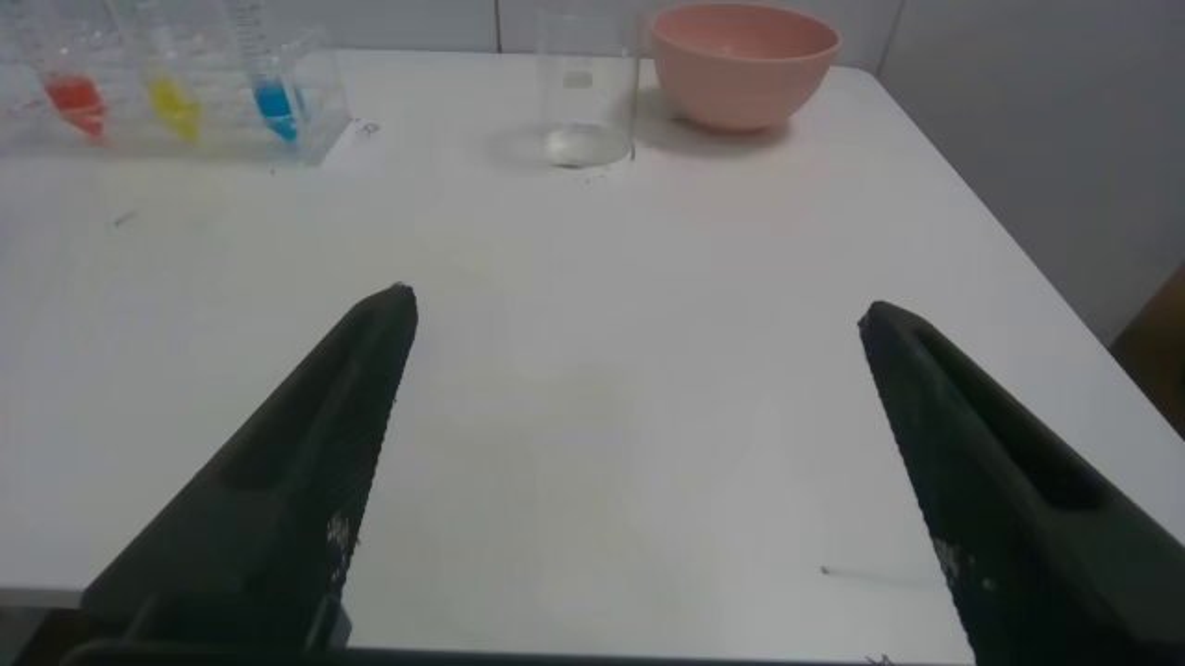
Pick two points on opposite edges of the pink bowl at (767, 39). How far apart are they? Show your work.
True size ~ 12.4 cm
Edge pixels: (656, 67), (826, 67)
Size in the image = 826 - 656 = 170 px
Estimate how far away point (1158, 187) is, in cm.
70.1
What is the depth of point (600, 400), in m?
0.280
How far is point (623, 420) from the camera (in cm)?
27.2
